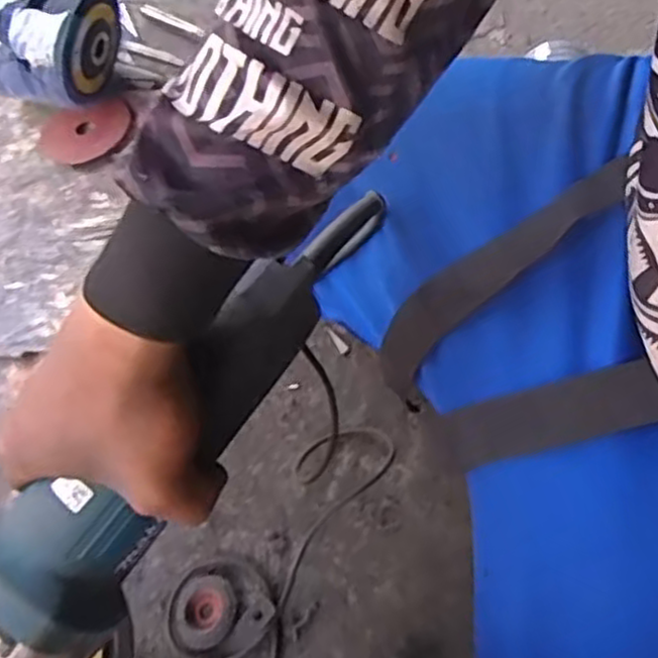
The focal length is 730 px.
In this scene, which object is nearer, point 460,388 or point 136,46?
point 460,388

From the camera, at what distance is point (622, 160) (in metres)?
0.369

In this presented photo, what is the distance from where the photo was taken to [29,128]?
0.622 m

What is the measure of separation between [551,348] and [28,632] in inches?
10.03

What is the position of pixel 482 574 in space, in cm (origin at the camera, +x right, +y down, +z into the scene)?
(7.8, 11.7, 37.9)

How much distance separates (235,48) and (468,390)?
0.223m

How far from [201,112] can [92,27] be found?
1.168ft

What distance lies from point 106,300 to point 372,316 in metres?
0.201

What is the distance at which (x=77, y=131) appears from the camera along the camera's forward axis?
61.1cm

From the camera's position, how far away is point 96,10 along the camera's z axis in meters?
0.560

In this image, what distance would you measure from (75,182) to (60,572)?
0.351m

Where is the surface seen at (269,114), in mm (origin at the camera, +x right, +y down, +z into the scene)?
(-21, -79, 263)

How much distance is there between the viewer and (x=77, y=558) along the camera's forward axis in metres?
0.336

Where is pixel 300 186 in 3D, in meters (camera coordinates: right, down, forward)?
(-0.010, -0.057, 0.284)

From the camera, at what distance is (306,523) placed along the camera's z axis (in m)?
0.840

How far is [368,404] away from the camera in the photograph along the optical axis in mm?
881

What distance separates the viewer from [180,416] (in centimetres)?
31.3

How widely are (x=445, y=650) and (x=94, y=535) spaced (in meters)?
0.529

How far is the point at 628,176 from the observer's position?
0.355m
